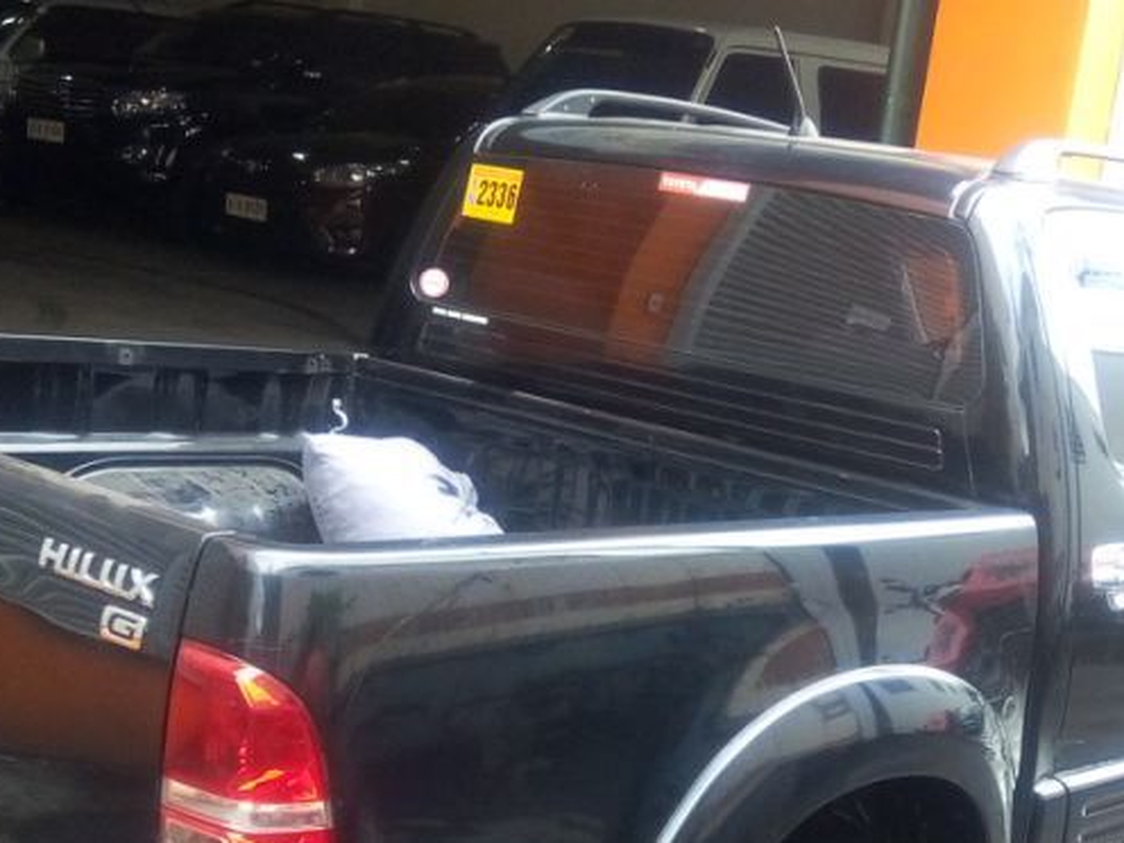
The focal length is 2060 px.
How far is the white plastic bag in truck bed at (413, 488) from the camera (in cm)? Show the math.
Edge pixels: (304, 492), (478, 493)
Physical size ≈ 32.7 cm
Size in pixels = √((478 − 304)² + (493 − 492)²) = 174 px
Depth = focal length × physical size / size in pixels = 2060 × 32.7 / 174 = 387.1 cm
